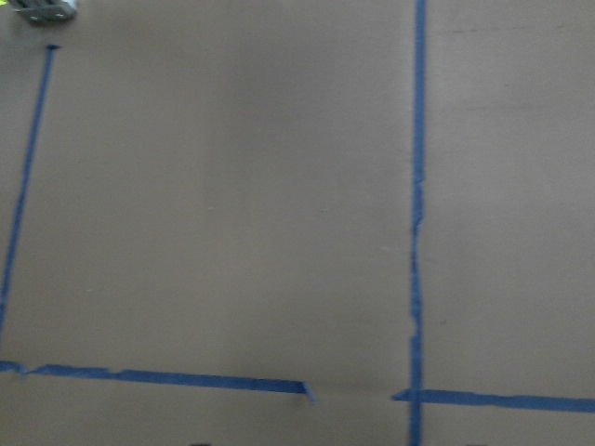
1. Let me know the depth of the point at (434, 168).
37.9 cm
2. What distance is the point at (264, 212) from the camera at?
39.8 cm
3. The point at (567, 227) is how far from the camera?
35.1 cm
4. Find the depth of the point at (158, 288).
40.1 cm
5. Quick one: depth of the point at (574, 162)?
36.0 cm
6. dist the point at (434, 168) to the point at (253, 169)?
16.6 cm
